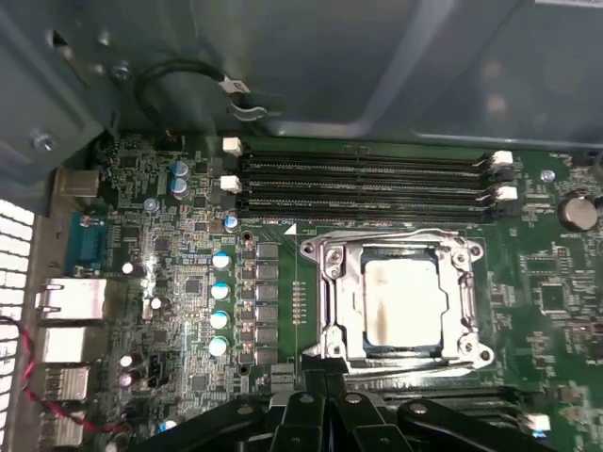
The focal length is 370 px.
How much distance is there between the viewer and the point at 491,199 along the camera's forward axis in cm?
20.6

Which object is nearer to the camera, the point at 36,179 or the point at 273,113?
the point at 36,179

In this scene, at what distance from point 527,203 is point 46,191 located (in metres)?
0.252

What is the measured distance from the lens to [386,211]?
20.7 centimetres

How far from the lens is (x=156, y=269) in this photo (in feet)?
0.620

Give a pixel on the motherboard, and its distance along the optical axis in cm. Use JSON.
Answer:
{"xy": [188, 235], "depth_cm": 19.5}

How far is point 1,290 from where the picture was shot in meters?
0.133

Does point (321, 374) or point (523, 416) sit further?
point (523, 416)

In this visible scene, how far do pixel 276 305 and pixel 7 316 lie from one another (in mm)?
110

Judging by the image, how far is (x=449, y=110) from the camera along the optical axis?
0.619ft

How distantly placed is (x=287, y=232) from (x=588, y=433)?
194mm

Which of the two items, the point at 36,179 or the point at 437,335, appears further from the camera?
the point at 437,335

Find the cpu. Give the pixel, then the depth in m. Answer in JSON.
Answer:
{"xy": [402, 303], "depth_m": 0.192}

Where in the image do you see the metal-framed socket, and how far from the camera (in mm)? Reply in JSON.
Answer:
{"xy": [325, 311], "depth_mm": 191}

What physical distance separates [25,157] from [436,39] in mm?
154

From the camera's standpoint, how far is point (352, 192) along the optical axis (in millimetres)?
207

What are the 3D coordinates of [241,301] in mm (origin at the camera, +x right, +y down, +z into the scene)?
(-31, 36, 191)

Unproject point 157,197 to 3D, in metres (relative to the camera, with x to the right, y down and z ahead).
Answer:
(-0.076, -0.018, 0.197)

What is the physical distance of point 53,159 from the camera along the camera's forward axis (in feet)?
0.460

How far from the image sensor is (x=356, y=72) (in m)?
0.163
